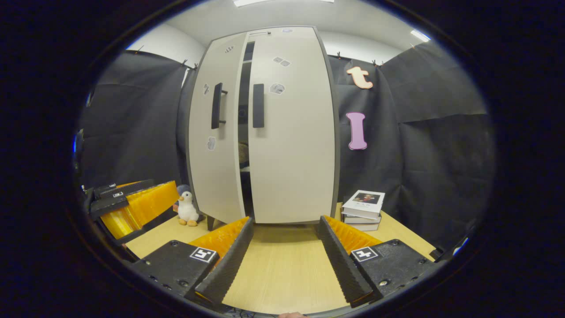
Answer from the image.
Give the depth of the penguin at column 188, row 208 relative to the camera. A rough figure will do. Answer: The penguin at column 188, row 208 sits about 20 in away.
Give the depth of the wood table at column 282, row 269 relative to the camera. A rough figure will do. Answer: The wood table at column 282, row 269 sits about 12 in away.
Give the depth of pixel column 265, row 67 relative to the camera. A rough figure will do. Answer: Pixel column 265, row 67 sits about 14 in away.
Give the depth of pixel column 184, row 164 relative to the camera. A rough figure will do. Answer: Pixel column 184, row 164 sits about 28 in away.
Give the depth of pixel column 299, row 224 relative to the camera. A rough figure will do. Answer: Pixel column 299, row 224 sits about 22 in away.
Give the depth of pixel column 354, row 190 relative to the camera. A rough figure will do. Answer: Pixel column 354, row 190 sits about 38 in away.
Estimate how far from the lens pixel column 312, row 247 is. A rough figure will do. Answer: Looks like 16 in.
